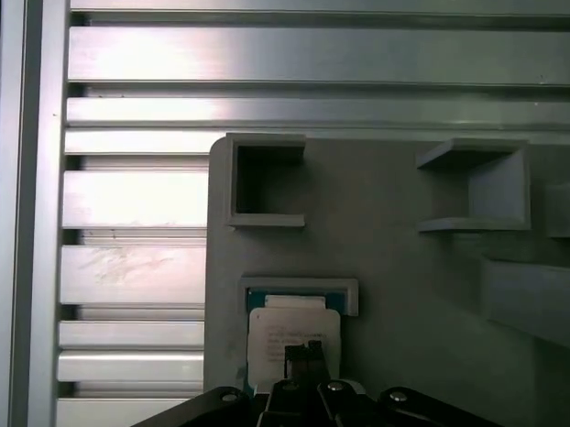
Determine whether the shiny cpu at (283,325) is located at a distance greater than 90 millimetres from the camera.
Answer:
yes
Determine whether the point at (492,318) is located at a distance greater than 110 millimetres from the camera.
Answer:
yes
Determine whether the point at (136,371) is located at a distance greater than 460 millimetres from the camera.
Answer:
no
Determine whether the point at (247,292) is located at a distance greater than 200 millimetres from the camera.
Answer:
no
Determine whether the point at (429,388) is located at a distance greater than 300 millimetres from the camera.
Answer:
no
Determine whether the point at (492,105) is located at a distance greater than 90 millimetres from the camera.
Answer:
yes
